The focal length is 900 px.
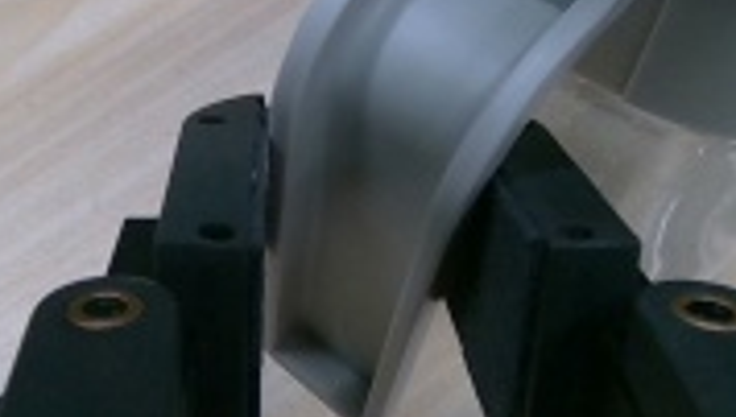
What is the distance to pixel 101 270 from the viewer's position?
6.47 inches

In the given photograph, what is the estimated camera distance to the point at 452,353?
0.162 m

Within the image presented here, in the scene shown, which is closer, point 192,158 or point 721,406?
point 721,406

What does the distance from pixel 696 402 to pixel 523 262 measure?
0.021 meters

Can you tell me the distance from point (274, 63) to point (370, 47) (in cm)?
10.2

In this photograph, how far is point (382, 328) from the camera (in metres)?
0.106

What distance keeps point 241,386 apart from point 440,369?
0.266 feet

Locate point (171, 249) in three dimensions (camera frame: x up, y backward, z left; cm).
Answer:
(-0.4, -7.9, 1.8)

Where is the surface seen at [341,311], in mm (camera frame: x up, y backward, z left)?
(-13, -110, 4)

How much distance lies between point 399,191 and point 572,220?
1.9cm

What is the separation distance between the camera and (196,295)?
0.264 ft

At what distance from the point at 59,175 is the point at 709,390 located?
13.7cm

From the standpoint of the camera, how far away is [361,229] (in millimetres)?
100

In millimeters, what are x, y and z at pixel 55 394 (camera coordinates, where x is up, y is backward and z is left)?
(-14, -64, 23)

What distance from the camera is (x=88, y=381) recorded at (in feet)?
0.217

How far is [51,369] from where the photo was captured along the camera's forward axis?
0.067 metres

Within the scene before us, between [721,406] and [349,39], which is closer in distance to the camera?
[721,406]

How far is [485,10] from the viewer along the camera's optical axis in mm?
91

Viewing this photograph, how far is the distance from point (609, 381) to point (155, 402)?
0.140 feet

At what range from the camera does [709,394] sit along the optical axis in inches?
2.68

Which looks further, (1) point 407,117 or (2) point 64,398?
(1) point 407,117
